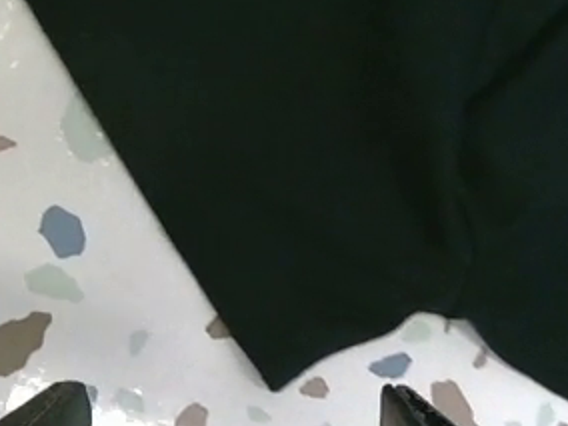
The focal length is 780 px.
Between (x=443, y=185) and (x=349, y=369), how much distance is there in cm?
7.0

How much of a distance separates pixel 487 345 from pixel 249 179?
11.0 cm

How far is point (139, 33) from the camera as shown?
0.757 feet

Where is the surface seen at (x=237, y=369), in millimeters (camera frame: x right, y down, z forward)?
(-15, 50, 249)

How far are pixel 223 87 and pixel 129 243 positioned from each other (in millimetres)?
55

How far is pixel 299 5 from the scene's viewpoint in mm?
246

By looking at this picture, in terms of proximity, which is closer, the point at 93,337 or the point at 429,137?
the point at 93,337

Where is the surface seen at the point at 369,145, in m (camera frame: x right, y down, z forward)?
(0.027, -0.022, 0.255)

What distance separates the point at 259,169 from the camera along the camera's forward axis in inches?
9.65

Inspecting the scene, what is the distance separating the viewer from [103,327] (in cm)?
23.3

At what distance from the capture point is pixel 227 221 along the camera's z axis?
24.3cm

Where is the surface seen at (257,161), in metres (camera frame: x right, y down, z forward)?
(-0.008, -0.016, 0.245)

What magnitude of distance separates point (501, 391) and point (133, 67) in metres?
0.174

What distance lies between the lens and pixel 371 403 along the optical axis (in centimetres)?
26.7

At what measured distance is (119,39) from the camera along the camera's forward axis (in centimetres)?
22.9

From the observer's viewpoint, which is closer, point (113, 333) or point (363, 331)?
point (113, 333)

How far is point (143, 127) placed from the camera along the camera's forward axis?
0.233m

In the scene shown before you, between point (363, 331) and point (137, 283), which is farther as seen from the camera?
point (363, 331)

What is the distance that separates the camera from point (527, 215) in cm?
27.9

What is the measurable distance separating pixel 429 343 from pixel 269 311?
0.063m

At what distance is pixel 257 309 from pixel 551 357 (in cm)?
11.9
